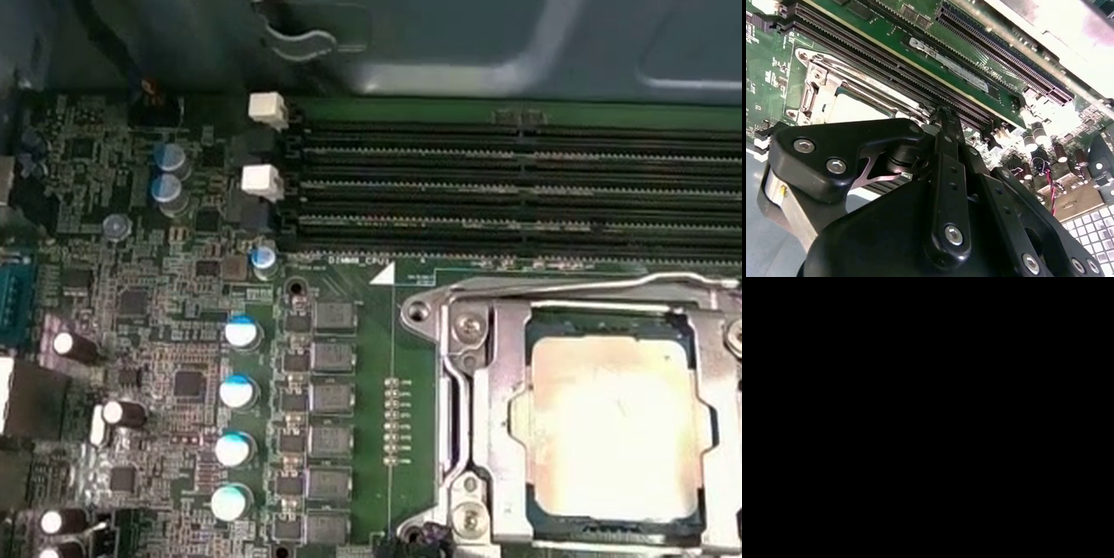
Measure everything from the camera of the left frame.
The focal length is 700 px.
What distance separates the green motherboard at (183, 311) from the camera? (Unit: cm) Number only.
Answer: 18
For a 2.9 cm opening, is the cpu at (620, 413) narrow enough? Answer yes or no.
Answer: no
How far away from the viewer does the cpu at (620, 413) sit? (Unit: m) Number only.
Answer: 0.17
